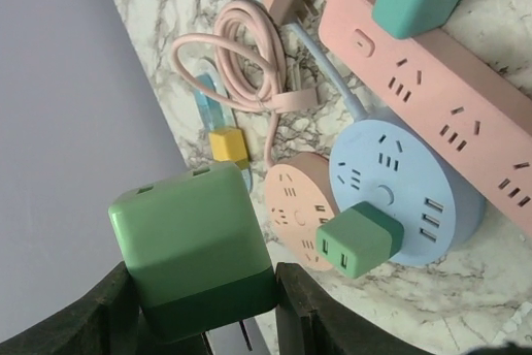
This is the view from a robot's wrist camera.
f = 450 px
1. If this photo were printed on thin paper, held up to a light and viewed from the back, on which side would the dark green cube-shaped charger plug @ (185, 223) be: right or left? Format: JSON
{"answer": "right"}
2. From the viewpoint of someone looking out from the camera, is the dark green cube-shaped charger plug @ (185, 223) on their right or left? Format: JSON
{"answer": "left"}
